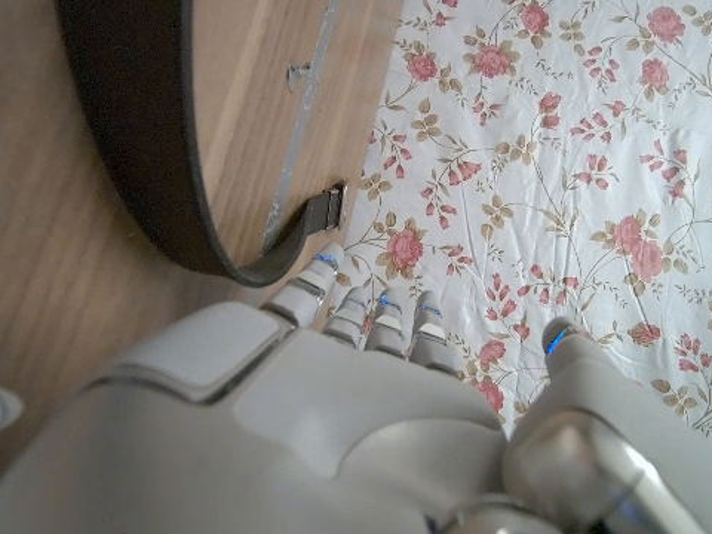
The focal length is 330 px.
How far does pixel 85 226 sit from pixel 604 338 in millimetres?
594

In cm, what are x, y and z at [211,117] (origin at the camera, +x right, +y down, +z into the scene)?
(-6.2, -6.0, 15.9)

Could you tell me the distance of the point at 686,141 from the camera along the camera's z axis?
47.9 centimetres

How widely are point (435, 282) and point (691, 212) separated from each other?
43.6 centimetres

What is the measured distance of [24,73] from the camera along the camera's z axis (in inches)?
3.60

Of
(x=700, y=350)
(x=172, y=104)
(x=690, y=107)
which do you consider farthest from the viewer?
(x=690, y=107)

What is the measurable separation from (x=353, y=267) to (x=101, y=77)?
1.392ft

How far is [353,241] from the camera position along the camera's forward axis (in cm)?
52.1

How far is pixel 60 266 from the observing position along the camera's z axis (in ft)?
0.357

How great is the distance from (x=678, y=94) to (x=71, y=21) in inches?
30.08

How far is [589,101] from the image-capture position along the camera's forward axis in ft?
1.677

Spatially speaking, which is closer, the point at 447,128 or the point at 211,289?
the point at 211,289

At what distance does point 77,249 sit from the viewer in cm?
11.3

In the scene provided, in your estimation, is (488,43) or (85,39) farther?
(488,43)

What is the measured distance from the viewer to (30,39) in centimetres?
9.1

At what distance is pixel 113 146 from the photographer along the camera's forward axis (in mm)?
109

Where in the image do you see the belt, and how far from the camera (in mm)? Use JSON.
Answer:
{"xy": [147, 163], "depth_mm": 108}

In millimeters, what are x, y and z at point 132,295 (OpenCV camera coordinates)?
(-82, 10, 138)
